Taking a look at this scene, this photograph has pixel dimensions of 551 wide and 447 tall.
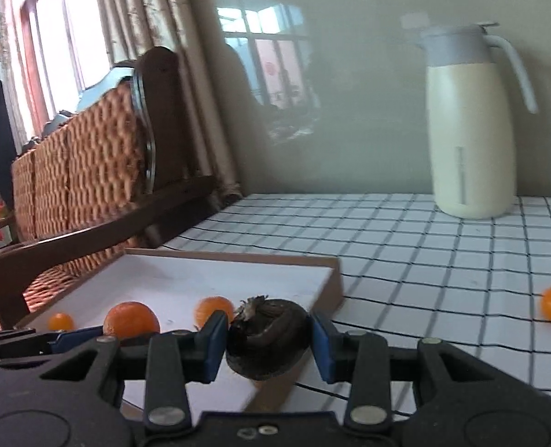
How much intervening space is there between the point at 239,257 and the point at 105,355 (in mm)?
301

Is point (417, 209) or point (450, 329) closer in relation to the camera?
point (450, 329)

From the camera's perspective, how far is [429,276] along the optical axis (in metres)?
0.336

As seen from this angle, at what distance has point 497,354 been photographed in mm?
210

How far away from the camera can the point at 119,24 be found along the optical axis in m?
0.752

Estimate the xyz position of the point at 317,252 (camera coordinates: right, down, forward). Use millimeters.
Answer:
(55, 38, 447)

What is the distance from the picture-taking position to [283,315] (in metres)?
0.131

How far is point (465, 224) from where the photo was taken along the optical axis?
0.422 meters

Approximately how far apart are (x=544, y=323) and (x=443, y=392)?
0.255 m

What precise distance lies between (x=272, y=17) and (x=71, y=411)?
0.736m

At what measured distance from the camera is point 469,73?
361 mm

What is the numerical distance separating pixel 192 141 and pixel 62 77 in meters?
1.238

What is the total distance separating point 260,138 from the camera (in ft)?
2.497

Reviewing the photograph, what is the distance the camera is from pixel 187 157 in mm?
793

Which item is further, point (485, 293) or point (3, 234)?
point (3, 234)

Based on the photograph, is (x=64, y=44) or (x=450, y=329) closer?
(x=450, y=329)

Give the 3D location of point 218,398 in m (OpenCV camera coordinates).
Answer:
(-0.045, 0.137, 0.242)

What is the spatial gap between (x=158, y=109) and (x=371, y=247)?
0.556 m

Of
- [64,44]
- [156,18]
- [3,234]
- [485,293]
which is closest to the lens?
[485,293]

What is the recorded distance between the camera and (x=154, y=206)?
64.8 centimetres

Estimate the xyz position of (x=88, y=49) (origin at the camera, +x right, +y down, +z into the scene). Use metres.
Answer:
(-0.793, -0.754, 1.169)

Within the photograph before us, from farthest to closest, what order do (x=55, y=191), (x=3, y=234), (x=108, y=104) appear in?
1. (x=3, y=234)
2. (x=55, y=191)
3. (x=108, y=104)

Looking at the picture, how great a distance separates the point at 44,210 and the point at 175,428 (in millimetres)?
1444
